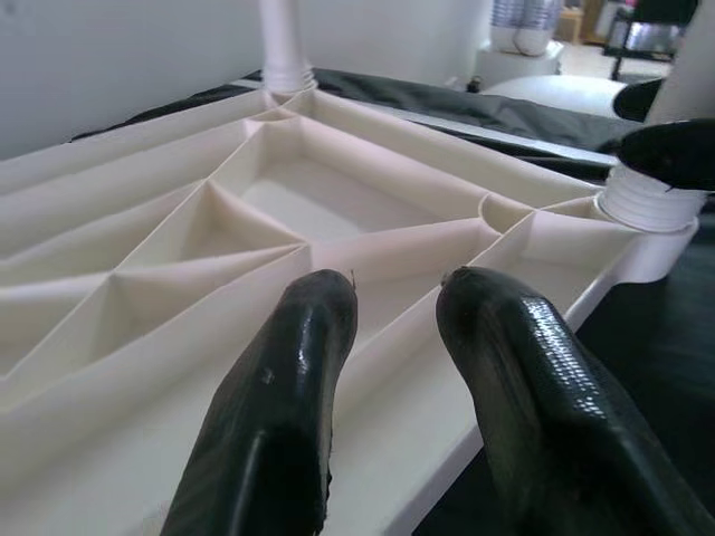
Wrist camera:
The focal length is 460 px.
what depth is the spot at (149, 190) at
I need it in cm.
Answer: 27.7
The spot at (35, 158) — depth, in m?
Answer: 0.255
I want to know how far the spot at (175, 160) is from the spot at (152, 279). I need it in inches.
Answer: 4.6
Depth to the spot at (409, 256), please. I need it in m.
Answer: 0.234
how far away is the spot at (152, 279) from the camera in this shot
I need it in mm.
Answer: 204
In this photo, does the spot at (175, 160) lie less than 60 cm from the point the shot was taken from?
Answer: Yep
